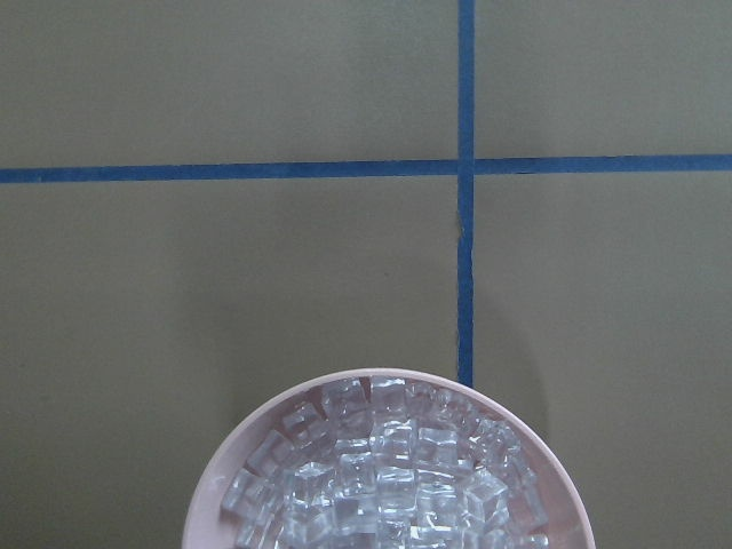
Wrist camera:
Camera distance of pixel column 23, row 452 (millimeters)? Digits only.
371
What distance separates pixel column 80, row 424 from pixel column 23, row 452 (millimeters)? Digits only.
48
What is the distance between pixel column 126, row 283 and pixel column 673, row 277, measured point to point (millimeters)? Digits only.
357
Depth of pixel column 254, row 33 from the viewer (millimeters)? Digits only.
348
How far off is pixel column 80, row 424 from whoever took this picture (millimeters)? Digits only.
367
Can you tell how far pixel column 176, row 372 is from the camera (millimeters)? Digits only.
360
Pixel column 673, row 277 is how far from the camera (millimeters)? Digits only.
331
